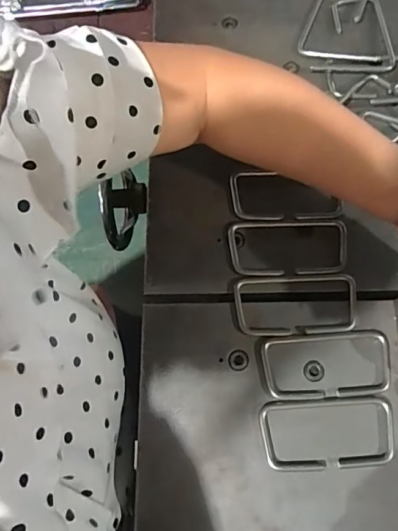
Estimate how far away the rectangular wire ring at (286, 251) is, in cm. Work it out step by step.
Endpoints: (228, 249), (346, 246)
Physical size ≈ 10.7 cm
Size in pixels = √((346 - 228)² + (249 - 246)²) = 118 px
Focal length ≈ 430 px
Depth = focal length × physical size / size in pixels = 430 × 10.7 / 118 = 39.0 cm
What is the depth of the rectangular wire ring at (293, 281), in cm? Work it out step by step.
Endpoints: (234, 307), (356, 302)
Physical size ≈ 10.6 cm
Size in pixels = √((356 - 234)² + (307 - 302)²) = 122 px
Depth = focal length × physical size / size in pixels = 430 × 10.6 / 122 = 37.4 cm
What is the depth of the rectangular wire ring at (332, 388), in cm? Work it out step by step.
Endpoints: (263, 371), (389, 360)
Physical size ≈ 10.6 cm
Size in pixels = √((389 - 263)² + (371 - 360)²) = 126 px
Depth = focal length × physical size / size in pixels = 430 × 10.6 / 126 = 36.2 cm
